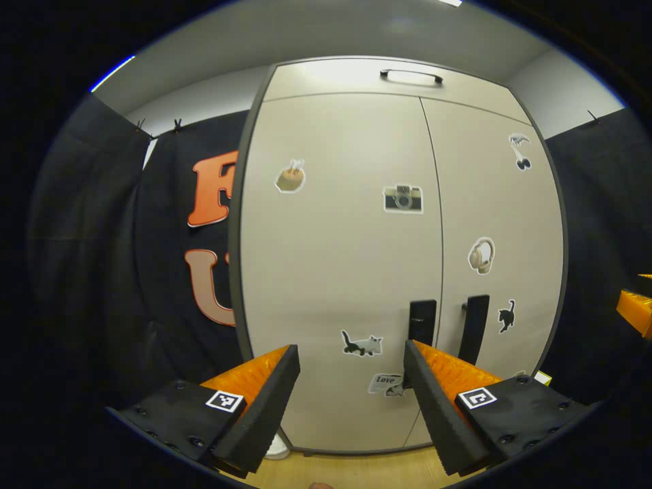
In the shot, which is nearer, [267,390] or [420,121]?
[267,390]

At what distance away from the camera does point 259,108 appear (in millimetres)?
276

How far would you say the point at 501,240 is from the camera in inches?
9.01

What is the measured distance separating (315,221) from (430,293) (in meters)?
0.17

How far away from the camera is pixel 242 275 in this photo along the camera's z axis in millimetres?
268

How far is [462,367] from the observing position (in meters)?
0.09

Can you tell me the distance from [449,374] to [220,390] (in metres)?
0.12

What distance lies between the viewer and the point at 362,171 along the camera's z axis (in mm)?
257

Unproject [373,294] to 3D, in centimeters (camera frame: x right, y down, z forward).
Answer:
(5.6, 6.8, 25.0)

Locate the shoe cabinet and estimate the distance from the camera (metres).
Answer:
(389, 272), 0.248 metres

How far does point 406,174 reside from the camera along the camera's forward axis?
0.25 meters

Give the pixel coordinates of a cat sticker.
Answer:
(362, 343)

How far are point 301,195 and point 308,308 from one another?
0.16 m

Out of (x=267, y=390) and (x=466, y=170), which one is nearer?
(x=267, y=390)

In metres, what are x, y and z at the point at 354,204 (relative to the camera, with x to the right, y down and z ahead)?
(0.033, -0.055, 0.256)

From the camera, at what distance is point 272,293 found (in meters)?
0.26

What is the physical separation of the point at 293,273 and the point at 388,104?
0.31 metres

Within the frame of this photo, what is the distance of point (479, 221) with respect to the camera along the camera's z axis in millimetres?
234
